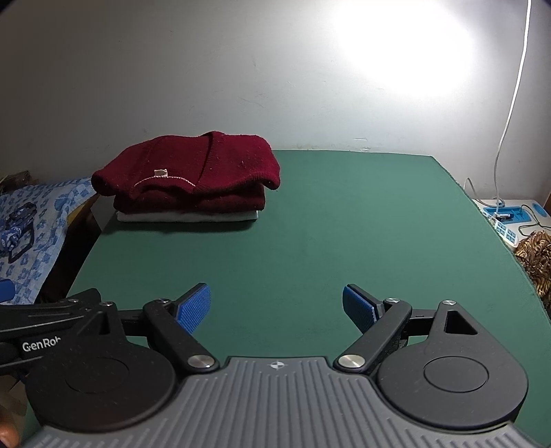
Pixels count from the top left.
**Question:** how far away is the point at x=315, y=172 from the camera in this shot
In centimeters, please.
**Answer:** 54.7 centimeters

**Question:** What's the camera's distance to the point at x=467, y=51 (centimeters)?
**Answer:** 43.1 centimeters

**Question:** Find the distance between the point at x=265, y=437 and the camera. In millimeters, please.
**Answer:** 35 millimeters

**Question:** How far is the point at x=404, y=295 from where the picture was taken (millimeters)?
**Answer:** 302 millimeters

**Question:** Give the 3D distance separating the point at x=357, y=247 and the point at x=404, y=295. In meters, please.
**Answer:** 0.104 meters

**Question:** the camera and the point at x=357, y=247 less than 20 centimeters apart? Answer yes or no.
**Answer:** No

